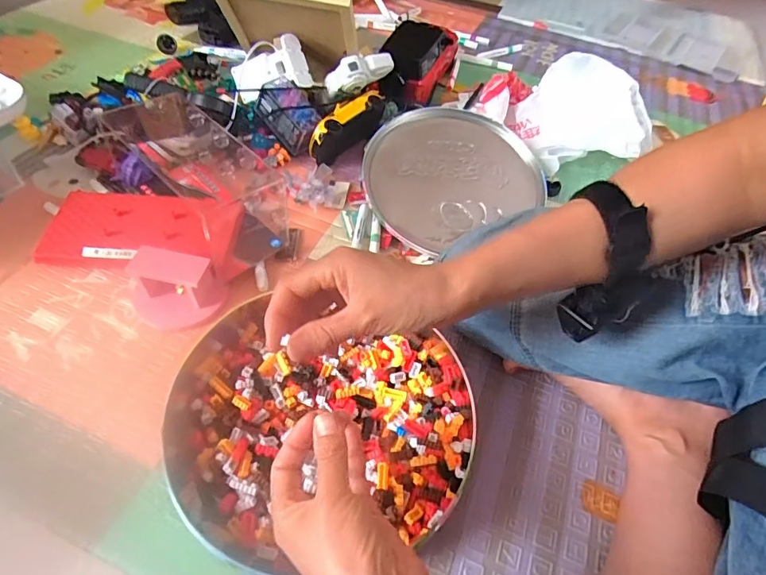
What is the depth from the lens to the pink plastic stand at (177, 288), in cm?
46.6
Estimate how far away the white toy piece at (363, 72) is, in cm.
65.2
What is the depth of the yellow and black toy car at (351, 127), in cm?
65.9
